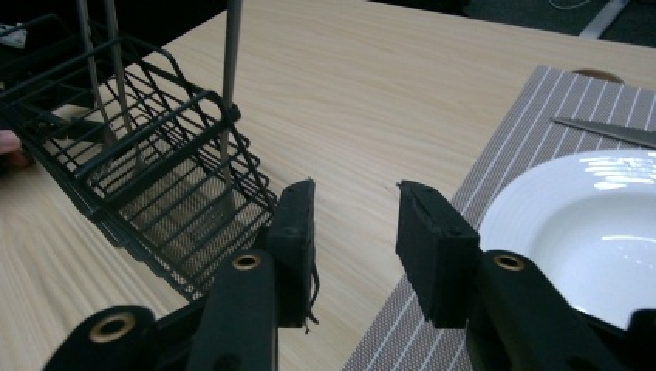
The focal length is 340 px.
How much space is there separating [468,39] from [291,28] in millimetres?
249

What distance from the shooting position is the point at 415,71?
1.256 feet

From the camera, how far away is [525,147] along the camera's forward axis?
287 mm

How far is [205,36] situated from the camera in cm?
52.9

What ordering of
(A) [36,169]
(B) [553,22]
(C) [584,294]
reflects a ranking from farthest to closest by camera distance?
(B) [553,22]
(A) [36,169]
(C) [584,294]

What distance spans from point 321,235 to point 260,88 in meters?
0.23

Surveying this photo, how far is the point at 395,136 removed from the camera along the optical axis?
1.047 ft

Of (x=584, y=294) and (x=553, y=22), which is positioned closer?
(x=584, y=294)

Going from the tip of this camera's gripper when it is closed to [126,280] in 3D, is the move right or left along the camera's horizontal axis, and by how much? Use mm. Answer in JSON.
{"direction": "left", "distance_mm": 166}

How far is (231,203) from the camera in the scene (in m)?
0.29

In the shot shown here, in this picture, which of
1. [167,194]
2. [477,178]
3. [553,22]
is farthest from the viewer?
[553,22]

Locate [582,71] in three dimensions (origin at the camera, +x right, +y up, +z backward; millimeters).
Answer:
(262, 117, -343)

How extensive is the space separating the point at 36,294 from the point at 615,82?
544 mm

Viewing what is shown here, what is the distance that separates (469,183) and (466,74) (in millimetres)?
157

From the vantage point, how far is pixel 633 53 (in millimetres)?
350

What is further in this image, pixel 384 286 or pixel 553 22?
pixel 553 22

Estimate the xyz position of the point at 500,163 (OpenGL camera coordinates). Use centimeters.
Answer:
(14.4, 1.8, -27.9)

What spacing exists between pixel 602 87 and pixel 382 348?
0.32 m

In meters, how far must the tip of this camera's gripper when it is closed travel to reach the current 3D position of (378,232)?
0.15

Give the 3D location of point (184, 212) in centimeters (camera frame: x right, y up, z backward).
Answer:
(-12.5, -2.4, -29.4)

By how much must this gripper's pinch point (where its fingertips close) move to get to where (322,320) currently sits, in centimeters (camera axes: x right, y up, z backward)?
(-1.2, -8.2, -10.6)

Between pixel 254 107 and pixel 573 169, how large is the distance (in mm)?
306

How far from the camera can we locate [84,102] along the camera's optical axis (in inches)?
17.03

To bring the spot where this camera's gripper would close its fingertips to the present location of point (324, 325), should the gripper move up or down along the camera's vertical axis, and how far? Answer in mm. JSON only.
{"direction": "down", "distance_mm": 84}

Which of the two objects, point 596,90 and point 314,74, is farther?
point 314,74

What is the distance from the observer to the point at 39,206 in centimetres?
33.1

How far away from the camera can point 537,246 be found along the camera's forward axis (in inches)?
8.02
